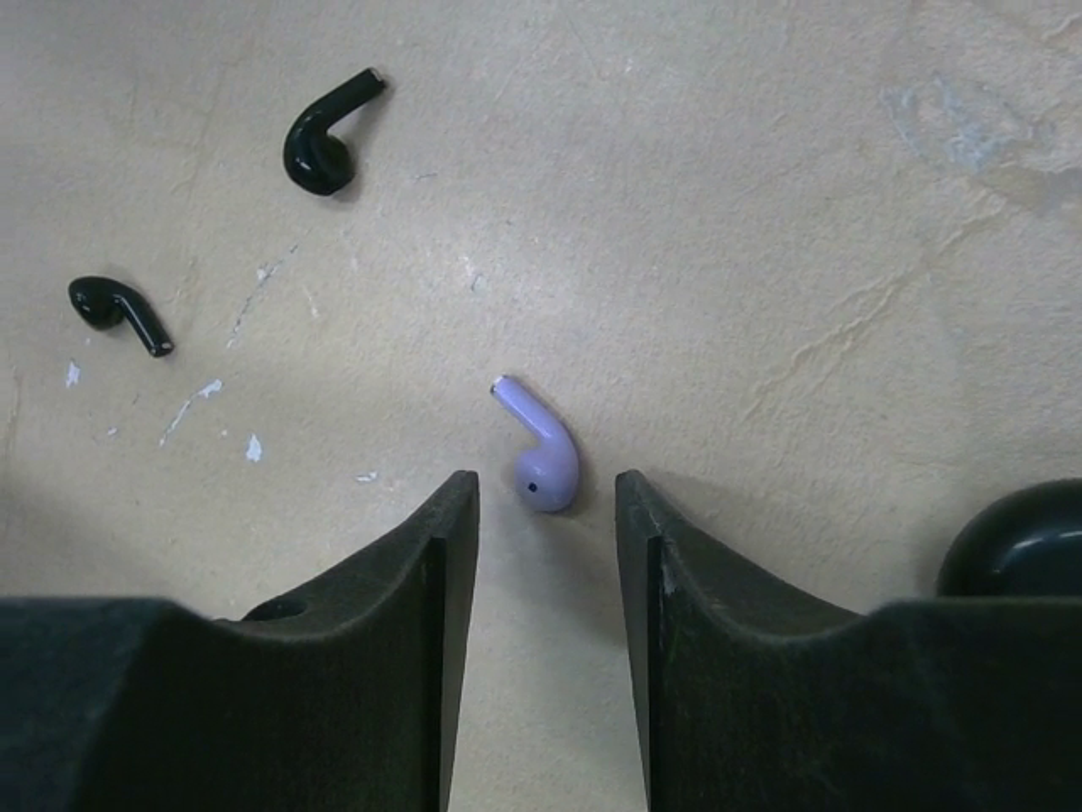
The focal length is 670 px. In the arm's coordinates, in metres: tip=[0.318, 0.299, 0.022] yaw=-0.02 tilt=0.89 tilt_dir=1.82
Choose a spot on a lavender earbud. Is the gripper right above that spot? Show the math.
Lavender earbud: at (545, 455)
Spot straight below the gripper: (552, 482)
Offset right in the image ≈ -0.002 m
Offset up in the image ≈ 0.006 m
Image right, in the arm's axes = (cos(yaw), sin(yaw)) = (cos(-0.02), sin(-0.02)) = (1.000, -0.020)
Image up, in the arm's axes = (-sin(yaw), cos(yaw)) = (0.020, 1.000)
Move = offset right × image right + offset up × image up = -0.002 × (1.000, -0.020) + 0.006 × (0.020, 1.000) = (-0.002, 0.006) m
New position = tip + move = (0.318, 0.299) + (-0.002, 0.006) = (0.316, 0.305) m
Distance to move = √((-0.002)² + 0.006²) = 0.006 m
Lined up (within 0.02 m)? 0.006 < 0.02, so yes
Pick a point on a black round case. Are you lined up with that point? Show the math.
Black round case: at (1018, 543)
Spot straight below the gripper: (552, 482)
Offset right in the image ≈ 0.090 m
Offset up in the image ≈ -0.006 m
Image right, in the arm's axes = (cos(yaw), sin(yaw)) = (cos(-0.02), sin(-0.02)) = (1.000, -0.020)
Image up, in the arm's axes = (-sin(yaw), cos(yaw)) = (0.020, 1.000)
Move = offset right × image right + offset up × image up = 0.090 × (1.000, -0.020) + (-0.006) × (0.020, 1.000) = (0.090, -0.008) m
New position = tip + move = (0.318, 0.299) + (0.090, -0.008) = (0.408, 0.291) m
Distance to move = √(0.090² + (-0.008)²) = 0.090 m
Lined up (within 0.02 m)? 0.090 ≥ 0.02, so no
